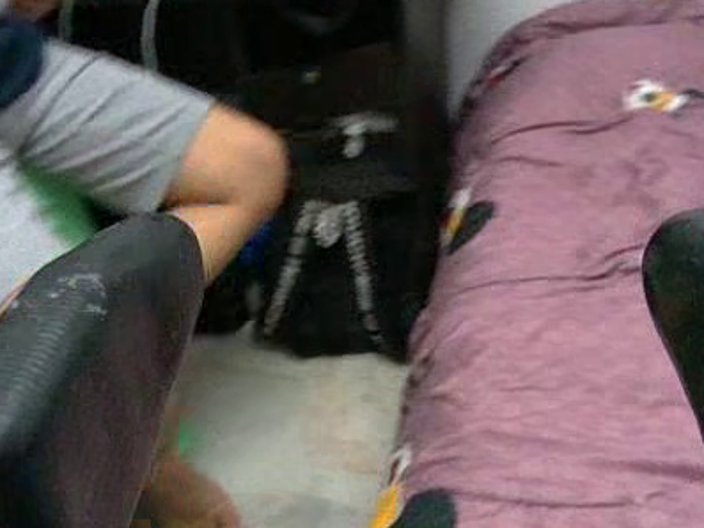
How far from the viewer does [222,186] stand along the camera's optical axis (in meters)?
0.921

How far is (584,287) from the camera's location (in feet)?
2.418

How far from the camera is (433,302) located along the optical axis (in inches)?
32.54

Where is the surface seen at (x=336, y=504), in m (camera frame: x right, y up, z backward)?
(-0.022, -0.336, -1.043)

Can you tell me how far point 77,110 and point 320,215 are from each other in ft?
1.482

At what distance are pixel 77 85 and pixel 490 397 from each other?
0.600 metres

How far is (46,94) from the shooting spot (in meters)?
0.839

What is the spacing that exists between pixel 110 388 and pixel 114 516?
0.049 feet

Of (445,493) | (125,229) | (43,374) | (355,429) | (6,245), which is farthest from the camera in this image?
(355,429)

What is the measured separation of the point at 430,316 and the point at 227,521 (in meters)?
0.460

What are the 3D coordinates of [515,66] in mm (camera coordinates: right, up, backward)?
(288, 349, -1243)

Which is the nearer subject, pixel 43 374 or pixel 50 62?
pixel 43 374

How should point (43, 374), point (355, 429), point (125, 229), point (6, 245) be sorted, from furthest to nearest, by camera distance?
point (355, 429) > point (6, 245) > point (125, 229) > point (43, 374)

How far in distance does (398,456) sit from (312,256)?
602 millimetres

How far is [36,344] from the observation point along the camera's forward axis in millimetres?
65

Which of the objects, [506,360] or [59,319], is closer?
[59,319]

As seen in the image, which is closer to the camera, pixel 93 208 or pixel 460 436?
pixel 460 436

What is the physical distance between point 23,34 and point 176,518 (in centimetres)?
66.8

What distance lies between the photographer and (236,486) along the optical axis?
110.1 centimetres

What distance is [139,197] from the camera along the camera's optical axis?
90.8 centimetres

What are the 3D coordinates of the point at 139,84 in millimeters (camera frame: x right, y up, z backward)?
(-267, 225, -900)

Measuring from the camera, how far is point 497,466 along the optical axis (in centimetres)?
56.4

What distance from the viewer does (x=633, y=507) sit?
51.1 cm
